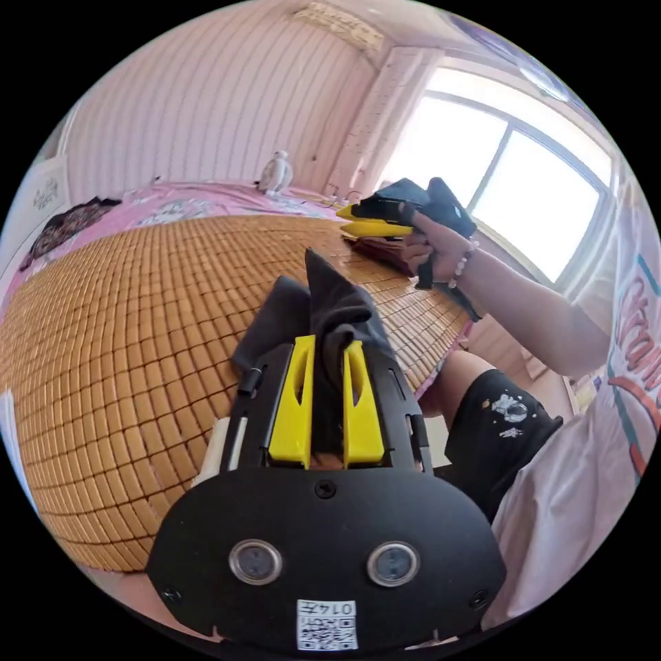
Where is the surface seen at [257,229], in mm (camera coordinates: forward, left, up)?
(512, 233, 327)

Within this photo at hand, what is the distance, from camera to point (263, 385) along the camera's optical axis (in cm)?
8.3

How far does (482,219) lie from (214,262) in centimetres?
182.1

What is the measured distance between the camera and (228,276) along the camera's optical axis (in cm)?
32.9

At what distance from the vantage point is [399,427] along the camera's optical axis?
0.07m

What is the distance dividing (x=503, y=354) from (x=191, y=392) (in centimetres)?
179.3

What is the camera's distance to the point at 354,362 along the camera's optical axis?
0.10 metres

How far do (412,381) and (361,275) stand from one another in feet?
1.03

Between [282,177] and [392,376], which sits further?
[282,177]

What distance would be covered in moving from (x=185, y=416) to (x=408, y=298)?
1.785ft

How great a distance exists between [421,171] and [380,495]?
2.07m

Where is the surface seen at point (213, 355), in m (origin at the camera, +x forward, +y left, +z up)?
(0.213, 0.148, -0.023)

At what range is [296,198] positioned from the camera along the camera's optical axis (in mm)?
1021

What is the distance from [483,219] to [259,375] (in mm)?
1872

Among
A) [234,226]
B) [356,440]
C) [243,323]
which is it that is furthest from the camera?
[234,226]

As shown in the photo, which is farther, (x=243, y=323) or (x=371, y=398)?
(x=243, y=323)

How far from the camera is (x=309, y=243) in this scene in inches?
21.58

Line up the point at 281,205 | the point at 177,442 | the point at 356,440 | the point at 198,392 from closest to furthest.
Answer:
the point at 356,440
the point at 177,442
the point at 198,392
the point at 281,205

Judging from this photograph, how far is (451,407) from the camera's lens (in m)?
0.34

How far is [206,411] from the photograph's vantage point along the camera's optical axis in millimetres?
168

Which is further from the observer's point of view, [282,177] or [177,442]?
[282,177]

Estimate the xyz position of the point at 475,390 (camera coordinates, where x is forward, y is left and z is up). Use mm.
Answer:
(294, -263, -98)

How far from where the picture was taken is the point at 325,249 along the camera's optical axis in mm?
554
